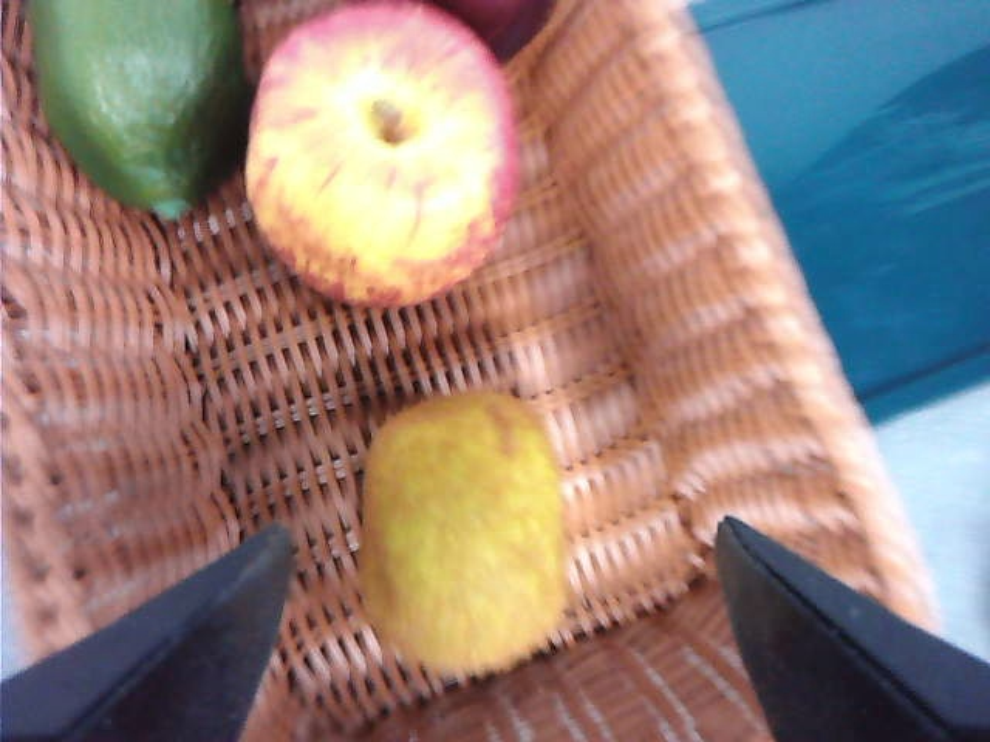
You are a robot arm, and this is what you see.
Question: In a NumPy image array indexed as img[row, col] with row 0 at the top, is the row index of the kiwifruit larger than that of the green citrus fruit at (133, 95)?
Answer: yes

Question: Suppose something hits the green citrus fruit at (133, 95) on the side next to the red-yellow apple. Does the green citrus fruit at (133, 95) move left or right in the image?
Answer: left

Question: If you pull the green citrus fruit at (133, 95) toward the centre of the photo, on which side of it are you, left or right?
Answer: right

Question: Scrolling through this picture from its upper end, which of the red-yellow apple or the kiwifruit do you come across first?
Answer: the red-yellow apple

